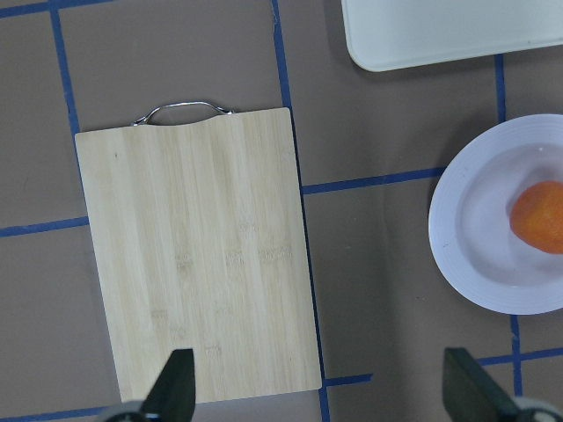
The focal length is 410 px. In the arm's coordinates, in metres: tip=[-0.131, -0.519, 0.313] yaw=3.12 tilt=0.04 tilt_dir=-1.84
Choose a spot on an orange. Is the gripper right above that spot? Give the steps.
Orange: at (537, 214)
Where the gripper would land: (294, 240)
Error right in the image ≈ 0.258 m
Error up in the image ≈ 0.028 m
Image right, in the arm's axes = (cos(yaw), sin(yaw)) = (cos(3.12), sin(3.12)) = (-1.000, 0.022)
Image up, in the arm's axes = (-sin(yaw), cos(yaw)) = (-0.022, -1.000)
Move = error right * image right + error up * image up = 0.258 * (-1.000, 0.022) + 0.028 * (-0.022, -1.000) = (-0.259, -0.022) m
Goal = tip + move = (-0.131, -0.519) + (-0.259, -0.022) = (-0.390, -0.541) m
Distance to move = sqrt((-0.259)^2 + (-0.022)^2) = 0.260 m
Lined up (within 0.02 m)? 0.260 >= 0.02, so no
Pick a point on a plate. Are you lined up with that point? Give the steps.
Plate: at (503, 274)
Where the gripper would land: (294, 240)
Error right in the image ≈ 0.236 m
Error up in the image ≈ -0.042 m
Image right, in the arm's axes = (cos(yaw), sin(yaw)) = (cos(3.12), sin(3.12)) = (-1.000, 0.022)
Image up, in the arm's axes = (-sin(yaw), cos(yaw)) = (-0.022, -1.000)
Move = error right * image right + error up * image up = 0.236 * (-1.000, 0.022) + (-0.042) * (-0.022, -1.000) = (-0.235, 0.047) m
Goal = tip + move = (-0.131, -0.519) + (-0.235, 0.047) = (-0.366, -0.472) m
Distance to move = sqrt((-0.235)^2 + 0.047^2) = 0.240 m
Lined up (within 0.02 m)? 0.240 >= 0.02, so no
